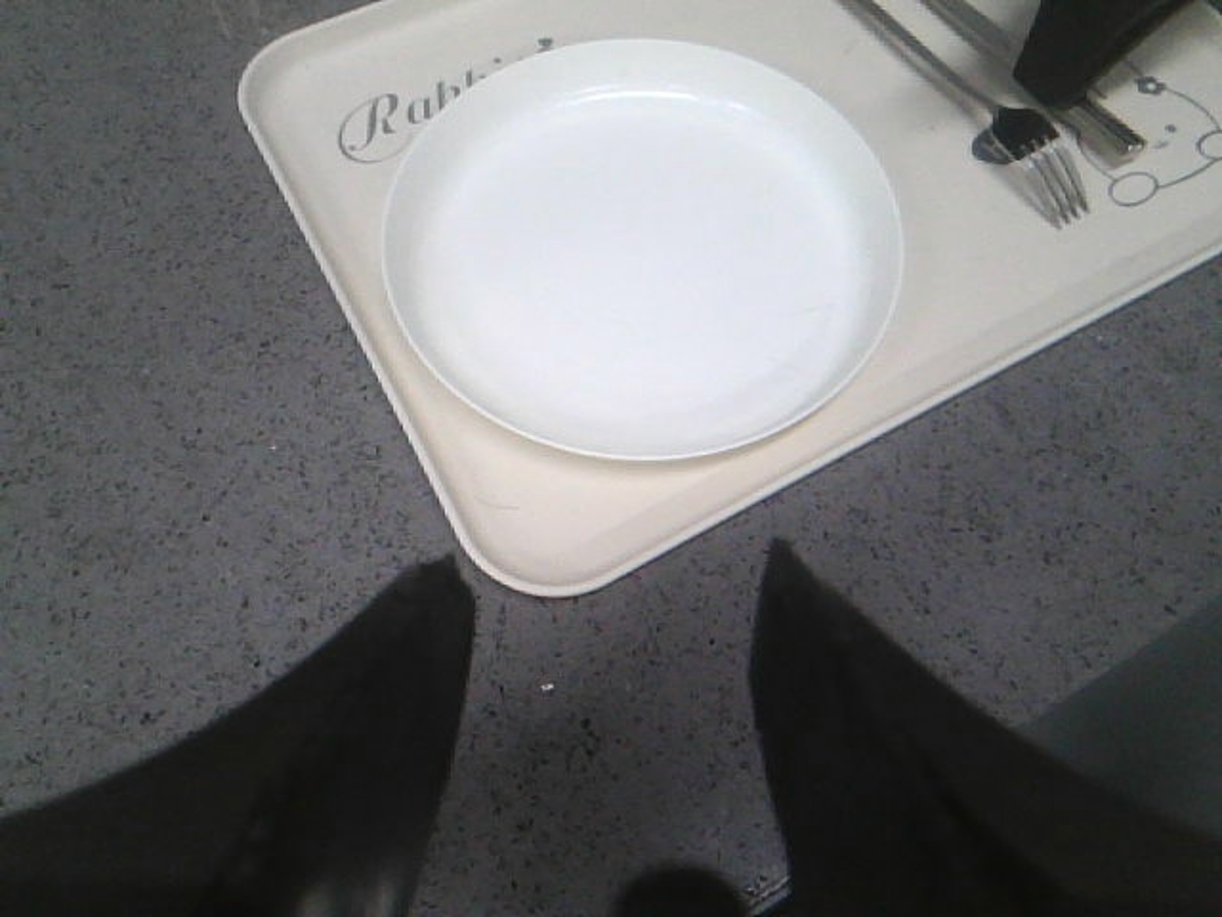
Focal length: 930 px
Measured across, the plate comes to 0.184 m.
